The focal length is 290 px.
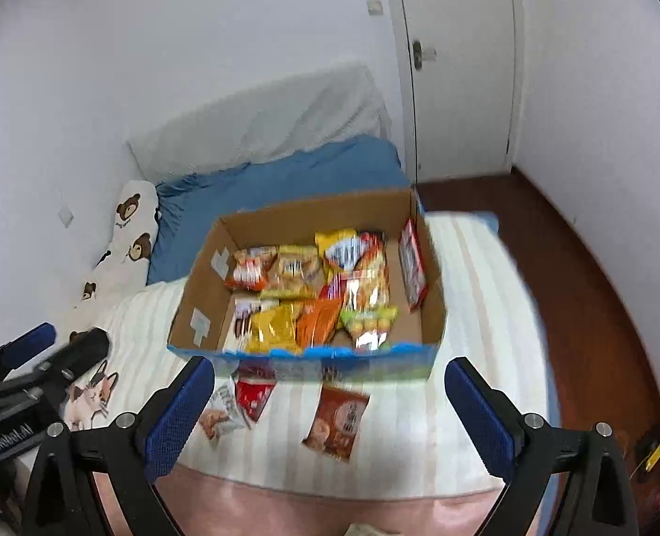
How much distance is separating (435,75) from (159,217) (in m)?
1.799

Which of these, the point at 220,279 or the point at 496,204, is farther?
the point at 496,204

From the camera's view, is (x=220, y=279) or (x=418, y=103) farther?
(x=418, y=103)

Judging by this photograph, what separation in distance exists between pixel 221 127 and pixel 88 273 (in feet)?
3.545

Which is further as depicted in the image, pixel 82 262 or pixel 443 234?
pixel 82 262

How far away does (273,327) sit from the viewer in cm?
36.3

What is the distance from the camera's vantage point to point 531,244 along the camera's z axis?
4.739 feet

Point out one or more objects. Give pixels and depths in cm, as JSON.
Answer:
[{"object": "red packet", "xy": [253, 392], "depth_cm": 36.4}, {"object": "white packet", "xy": [218, 414], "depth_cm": 34.3}, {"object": "cardboard box", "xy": [208, 281], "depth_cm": 44.1}, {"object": "brown packet", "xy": [338, 420], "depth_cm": 32.7}]

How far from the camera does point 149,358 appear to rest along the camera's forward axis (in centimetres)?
43.3

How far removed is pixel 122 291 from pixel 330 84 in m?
1.477

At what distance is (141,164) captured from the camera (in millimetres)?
1497

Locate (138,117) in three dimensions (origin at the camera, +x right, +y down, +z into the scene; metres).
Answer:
(-1.180, -0.942, 1.309)

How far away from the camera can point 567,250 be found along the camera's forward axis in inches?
53.19

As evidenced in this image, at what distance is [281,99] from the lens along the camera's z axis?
1395 mm

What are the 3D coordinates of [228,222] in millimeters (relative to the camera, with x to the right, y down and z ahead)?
(-179, -81, 484)

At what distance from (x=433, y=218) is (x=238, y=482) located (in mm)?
545

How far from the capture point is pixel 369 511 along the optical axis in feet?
0.819

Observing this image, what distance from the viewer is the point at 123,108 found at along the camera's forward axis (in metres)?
1.229
